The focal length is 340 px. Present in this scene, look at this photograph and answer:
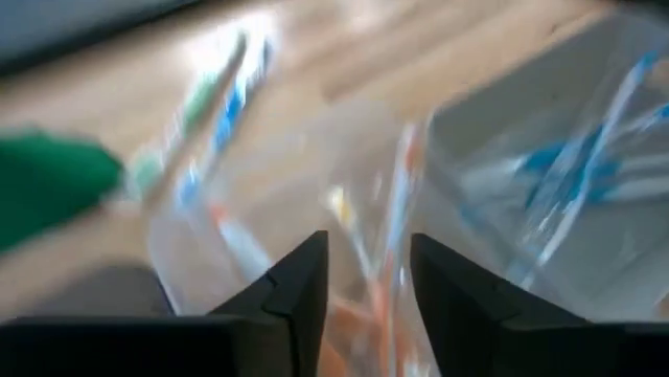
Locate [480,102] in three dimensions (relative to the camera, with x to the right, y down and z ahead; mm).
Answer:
(84, -52, 196)

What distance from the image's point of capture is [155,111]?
0.288 m

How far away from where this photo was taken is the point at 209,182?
256 millimetres

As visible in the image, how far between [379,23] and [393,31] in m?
0.018

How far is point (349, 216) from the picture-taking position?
0.245 metres

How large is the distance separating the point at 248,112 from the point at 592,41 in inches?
10.33

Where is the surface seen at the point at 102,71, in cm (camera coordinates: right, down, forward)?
(-21.6, -11.0, 31.0)

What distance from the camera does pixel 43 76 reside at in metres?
0.305

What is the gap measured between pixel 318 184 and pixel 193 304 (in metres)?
0.117

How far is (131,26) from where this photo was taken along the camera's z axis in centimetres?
32.9

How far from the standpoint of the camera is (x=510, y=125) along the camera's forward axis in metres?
0.226

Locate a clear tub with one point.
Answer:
[261,219]

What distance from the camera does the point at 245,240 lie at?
0.557 feet

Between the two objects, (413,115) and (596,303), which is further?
(413,115)

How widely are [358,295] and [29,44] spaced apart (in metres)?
0.366

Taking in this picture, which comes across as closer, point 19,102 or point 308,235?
point 308,235

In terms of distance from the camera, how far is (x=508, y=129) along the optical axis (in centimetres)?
22.7

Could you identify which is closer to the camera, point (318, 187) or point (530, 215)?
point (530, 215)
